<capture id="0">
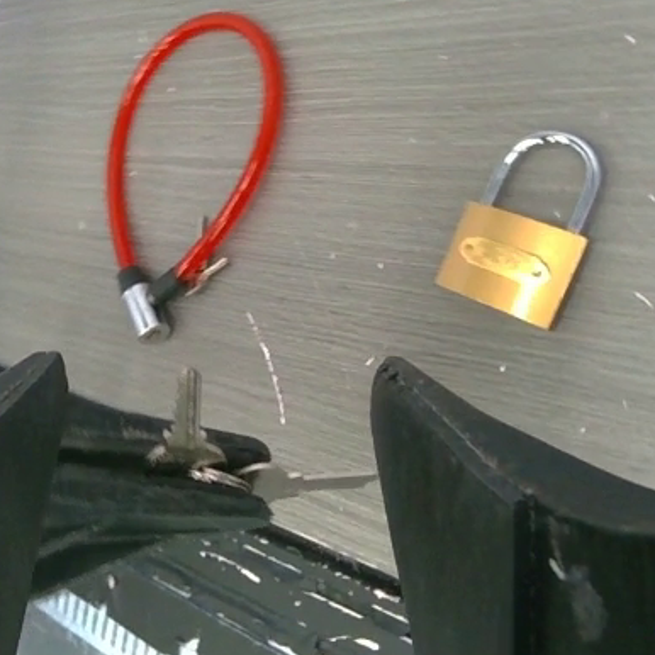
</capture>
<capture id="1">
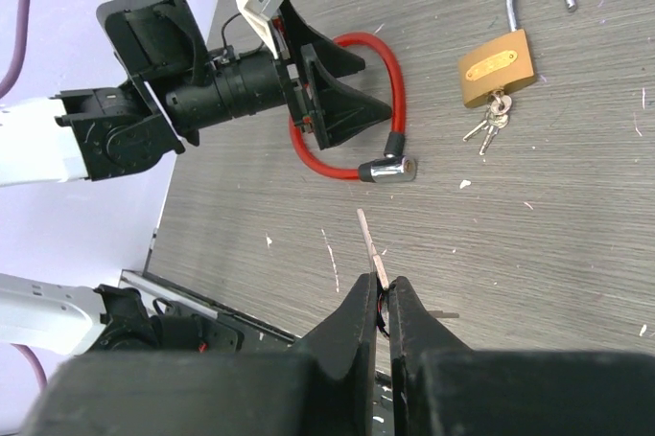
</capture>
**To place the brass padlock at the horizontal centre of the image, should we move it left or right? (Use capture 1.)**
left

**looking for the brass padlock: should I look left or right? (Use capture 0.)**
right

